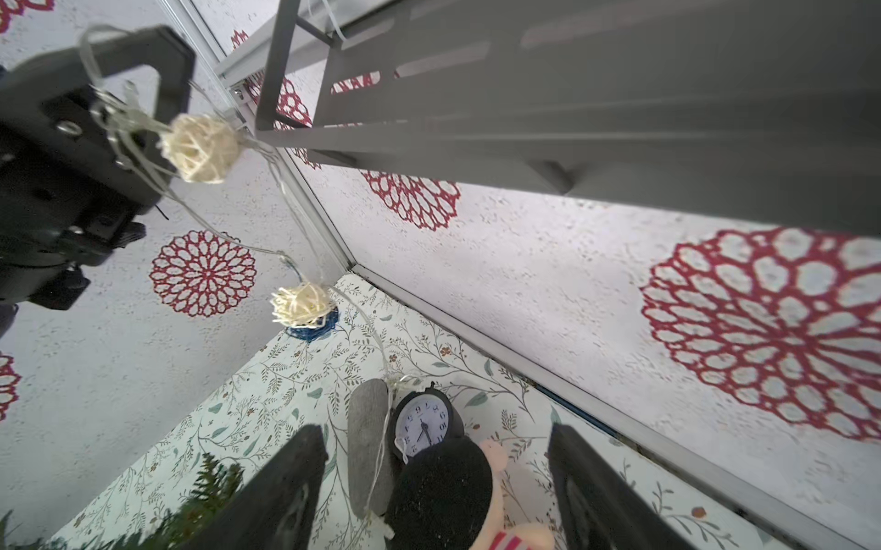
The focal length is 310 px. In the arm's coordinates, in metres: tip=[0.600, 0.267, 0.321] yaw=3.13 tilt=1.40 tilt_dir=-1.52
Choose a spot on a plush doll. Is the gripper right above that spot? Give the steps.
Plush doll: pixel (445, 510)
Going straight down, the gripper lands: below the picture
Gap right in the picture ≈ -0.065 m
Gap up in the picture ≈ 0.046 m
Picture right, in the arm's axes = (cos(yaw), sin(yaw)) = (cos(3.13), sin(3.13)) = (-1.000, 0.012)
Picture up, in the arm's axes = (-sin(yaw), cos(yaw)) = (-0.012, -1.000)
Move = gap right × picture right + gap up × picture up = -0.065 × (-1.000, 0.012) + 0.046 × (-0.012, -1.000) = (0.064, -0.047) m
Goal = tip + move = (0.600, 0.267) + (0.064, -0.047) = (0.664, 0.220) m
Distance to move = √(0.064² + (-0.047)²) = 0.079 m
Lined up (within 0.02 m)? 0.079 ≥ 0.02, so no
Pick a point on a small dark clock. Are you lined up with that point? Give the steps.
Small dark clock: pixel (426, 420)
Going straight down, the gripper lands: below the picture
Gap right in the picture ≈ -0.110 m
Gap up in the picture ≈ 0.159 m
Picture right, in the arm's axes = (cos(yaw), sin(yaw)) = (cos(3.13), sin(3.13)) = (-1.000, 0.012)
Picture up, in the arm's axes = (-sin(yaw), cos(yaw)) = (-0.012, -1.000)
Move = gap right × picture right + gap up × picture up = -0.110 × (-1.000, 0.012) + 0.159 × (-0.012, -1.000) = (0.108, -0.160) m
Goal = tip + move = (0.600, 0.267) + (0.108, -0.160) = (0.708, 0.107) m
Distance to move = √(0.108² + (-0.160)²) = 0.193 m
Lined up (within 0.02 m)? 0.193 ≥ 0.02, so no
